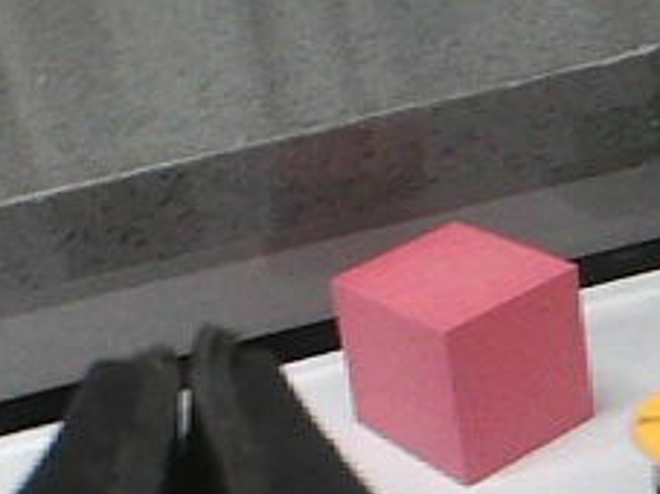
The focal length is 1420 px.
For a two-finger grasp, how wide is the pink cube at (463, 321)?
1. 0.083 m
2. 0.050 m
1
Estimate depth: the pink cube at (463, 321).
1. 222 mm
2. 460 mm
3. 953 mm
2
